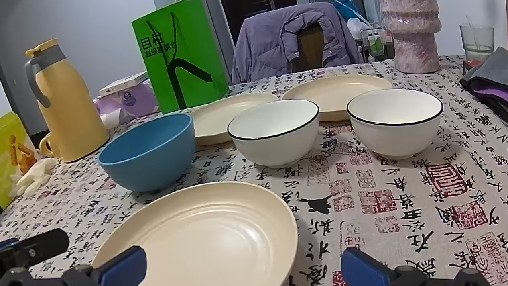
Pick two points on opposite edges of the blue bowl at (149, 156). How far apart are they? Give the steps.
Physical size ≈ 12.7 cm
Edges: (109, 176), (194, 135)
Size in pixels = √((194 − 109)² + (176 − 135)²) = 94 px
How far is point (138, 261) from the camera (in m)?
0.12
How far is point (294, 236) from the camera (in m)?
0.23
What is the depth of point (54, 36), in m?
2.86
